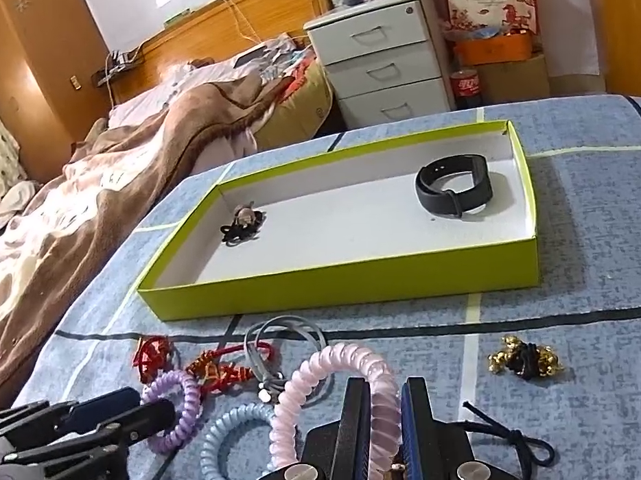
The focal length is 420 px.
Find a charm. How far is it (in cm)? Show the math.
Position in the image: (248, 219)
Edges: (227, 244), (255, 210)
Apparent size = √((255 − 227)² + (244 − 210)²) = 44 px
Actual size ≈ 3.8 cm
Distance from the camera = focal length × actual size ÷ apparent size = 420 × 3.8 ÷ 44 = 36.3 cm
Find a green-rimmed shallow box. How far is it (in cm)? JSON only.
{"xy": [348, 232], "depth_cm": 30.0}
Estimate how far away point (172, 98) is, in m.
1.501
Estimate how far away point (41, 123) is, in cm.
166.5
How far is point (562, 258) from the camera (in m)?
0.219
